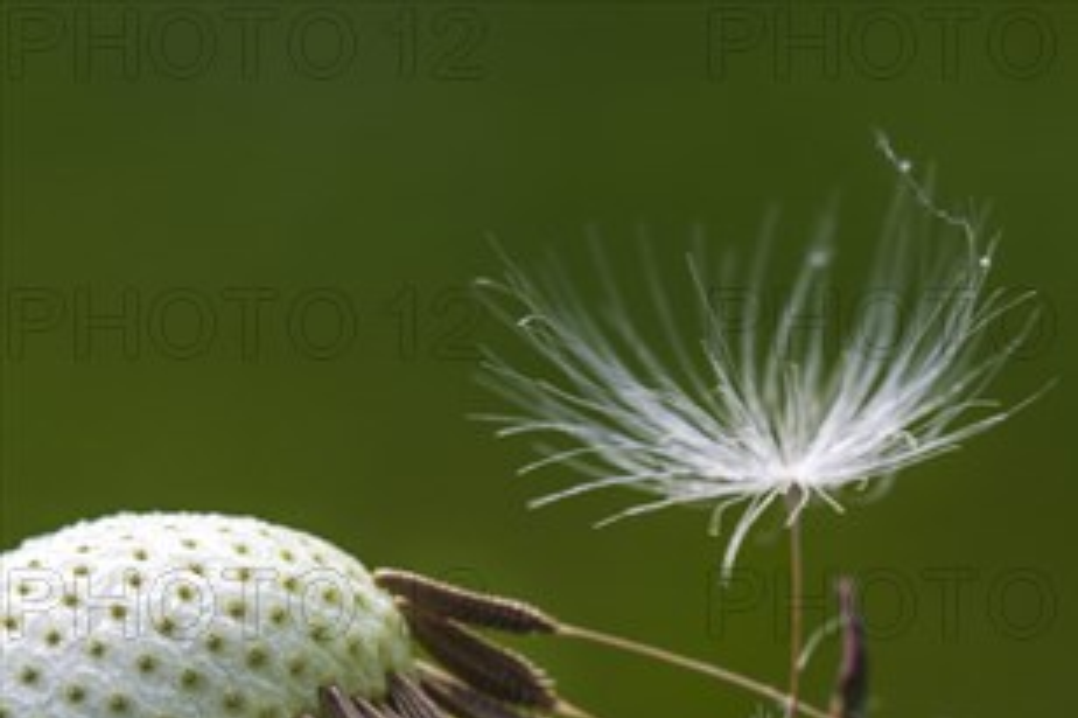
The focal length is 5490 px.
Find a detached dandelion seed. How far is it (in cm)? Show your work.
Position in the image: (764, 369)
Edges: (498, 418), (1023, 327)
Size in the image = sqrt((1023 - 498)**2 + (418 - 327)**2) = 533 px
Actual size ~ 1.1 cm
Distance = focal length * actual size / size in the image = 5490 * 1.1 / 533 = 11.3 cm
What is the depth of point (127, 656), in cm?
10.2
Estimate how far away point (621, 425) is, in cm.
11.4
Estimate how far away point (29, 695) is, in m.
0.101
